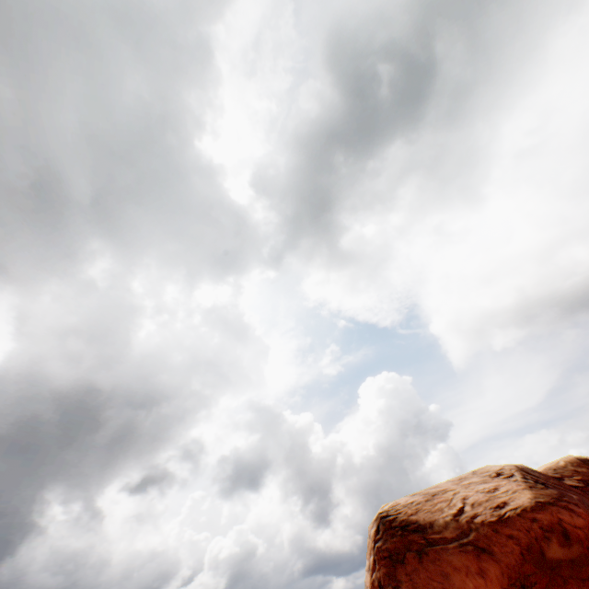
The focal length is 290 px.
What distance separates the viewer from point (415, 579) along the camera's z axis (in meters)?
12.4

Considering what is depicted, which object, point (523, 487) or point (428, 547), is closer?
point (428, 547)

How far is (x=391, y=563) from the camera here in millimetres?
13336

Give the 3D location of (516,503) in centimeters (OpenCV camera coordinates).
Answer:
(996, 938, 1320)

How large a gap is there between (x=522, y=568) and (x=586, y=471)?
39.4ft

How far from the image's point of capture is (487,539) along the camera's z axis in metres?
12.2

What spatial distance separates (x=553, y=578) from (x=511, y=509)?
225 cm

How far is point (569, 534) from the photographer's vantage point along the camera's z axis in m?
11.9

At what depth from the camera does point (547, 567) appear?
11.5 m

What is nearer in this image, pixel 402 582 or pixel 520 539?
pixel 520 539

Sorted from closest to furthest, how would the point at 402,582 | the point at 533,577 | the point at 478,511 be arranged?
the point at 533,577 < the point at 402,582 < the point at 478,511

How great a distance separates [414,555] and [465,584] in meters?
2.07

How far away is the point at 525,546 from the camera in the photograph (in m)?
11.7

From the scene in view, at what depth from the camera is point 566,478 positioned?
59.7 feet

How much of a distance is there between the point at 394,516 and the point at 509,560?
474 cm

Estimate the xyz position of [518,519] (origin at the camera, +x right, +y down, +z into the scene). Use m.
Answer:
(9.42, 9.46, 12.38)

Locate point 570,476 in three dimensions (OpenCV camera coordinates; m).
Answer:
(17.17, 11.32, 18.34)

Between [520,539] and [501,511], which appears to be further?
[501,511]

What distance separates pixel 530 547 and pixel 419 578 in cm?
459

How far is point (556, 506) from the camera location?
41.5 ft

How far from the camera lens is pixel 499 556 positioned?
11617 mm

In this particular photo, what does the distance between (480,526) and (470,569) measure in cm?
176

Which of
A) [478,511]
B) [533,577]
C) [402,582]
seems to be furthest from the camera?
[478,511]
